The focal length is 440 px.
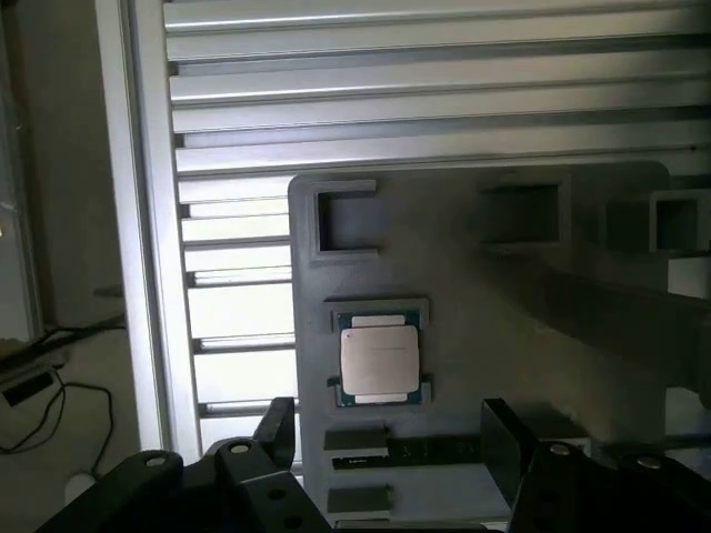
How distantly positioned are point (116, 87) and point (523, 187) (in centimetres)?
22.5

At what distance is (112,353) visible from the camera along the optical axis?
3.572 ft

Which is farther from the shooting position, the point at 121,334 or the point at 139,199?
the point at 121,334

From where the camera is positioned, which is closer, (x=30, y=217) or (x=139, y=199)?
(x=139, y=199)

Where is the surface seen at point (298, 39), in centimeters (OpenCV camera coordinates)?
(-3.1, -12.8, 23.9)

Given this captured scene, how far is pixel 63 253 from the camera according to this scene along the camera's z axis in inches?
41.92

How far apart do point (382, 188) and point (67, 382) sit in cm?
118.2

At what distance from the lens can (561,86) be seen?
242mm

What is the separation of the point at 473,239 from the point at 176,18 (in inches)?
8.01

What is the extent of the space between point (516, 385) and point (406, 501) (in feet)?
0.307

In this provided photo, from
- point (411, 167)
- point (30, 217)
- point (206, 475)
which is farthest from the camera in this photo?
point (30, 217)

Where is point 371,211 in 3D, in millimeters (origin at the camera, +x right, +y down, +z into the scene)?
(9, -33, 241)

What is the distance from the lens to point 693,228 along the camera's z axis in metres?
0.209

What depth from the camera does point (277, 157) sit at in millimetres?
244

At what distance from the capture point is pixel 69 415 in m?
1.103

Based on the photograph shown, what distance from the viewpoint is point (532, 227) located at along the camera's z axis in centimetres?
23.5

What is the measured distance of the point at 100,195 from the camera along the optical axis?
1.054 m

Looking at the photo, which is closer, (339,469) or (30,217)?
(339,469)

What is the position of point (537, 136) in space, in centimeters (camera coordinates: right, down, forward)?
(10.2, -7.6, 24.4)

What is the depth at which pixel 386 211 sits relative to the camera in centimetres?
24.1

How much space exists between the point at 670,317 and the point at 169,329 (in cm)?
23.8

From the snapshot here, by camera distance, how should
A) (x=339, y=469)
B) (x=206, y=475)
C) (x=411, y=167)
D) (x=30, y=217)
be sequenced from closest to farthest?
(x=206, y=475), (x=339, y=469), (x=411, y=167), (x=30, y=217)

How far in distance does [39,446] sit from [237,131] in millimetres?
1259
